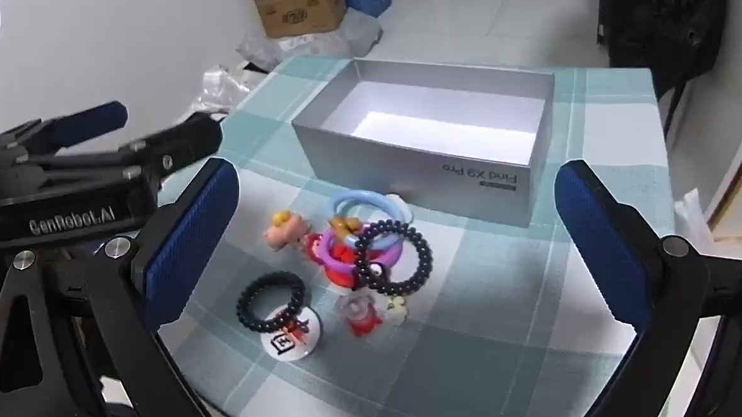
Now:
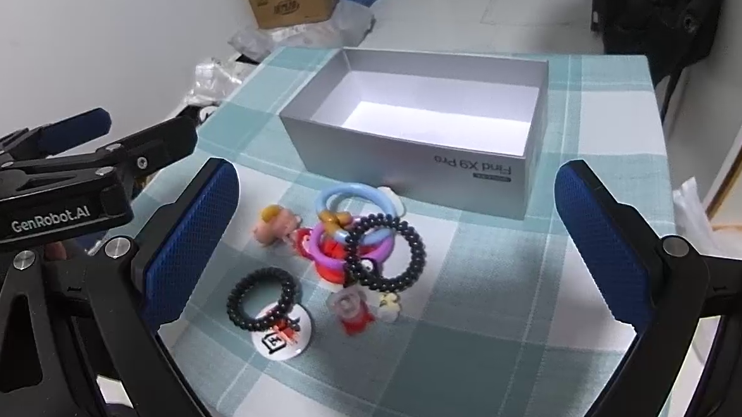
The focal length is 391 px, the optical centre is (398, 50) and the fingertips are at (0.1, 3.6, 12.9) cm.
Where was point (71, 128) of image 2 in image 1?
[85, 121]
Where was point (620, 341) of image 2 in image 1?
[620, 343]
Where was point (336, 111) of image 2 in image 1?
[346, 120]
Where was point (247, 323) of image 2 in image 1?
[256, 324]
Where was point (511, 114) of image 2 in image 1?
[517, 125]
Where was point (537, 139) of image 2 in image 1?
[542, 149]
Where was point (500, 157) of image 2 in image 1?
[506, 166]
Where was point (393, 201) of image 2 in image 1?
[401, 208]
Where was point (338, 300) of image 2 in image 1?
[347, 303]
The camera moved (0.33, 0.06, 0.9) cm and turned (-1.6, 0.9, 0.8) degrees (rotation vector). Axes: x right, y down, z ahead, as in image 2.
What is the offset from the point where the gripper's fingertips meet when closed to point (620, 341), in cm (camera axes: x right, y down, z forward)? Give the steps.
Match in image 1: (620, 343)
Lens distortion: too large to triangulate
Depth by eye ≈ 14.0 cm
Right of the camera ≈ 12.0 cm
Down from the camera ≈ 15.7 cm
Offset = (right, down, depth) − fingertips = (12.0, 15.7, 14.0) − (0.1, 3.6, 12.9) = (11.9, 12.1, 1.1) cm
Would the fingertips close on that exact spot? no
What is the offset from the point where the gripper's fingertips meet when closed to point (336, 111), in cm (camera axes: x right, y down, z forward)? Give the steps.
Match in image 1: (346, 120)
Lens distortion: small
Corrected for the turn = (346, 120) rotated by (1.6, -0.9, -0.8) degrees = (341, 110)
Shift in x = 341 − 336 = 5 px, too small to triangulate
Depth by eye ≈ 34.6 cm
Right of the camera ≈ -5.6 cm
Down from the camera ≈ 5.5 cm
Offset = (right, down, depth) − fingertips = (-5.6, 5.5, 34.6) − (0.1, 3.6, 12.9) = (-5.7, 1.9, 21.7) cm
Would the fingertips close on that exact spot? no
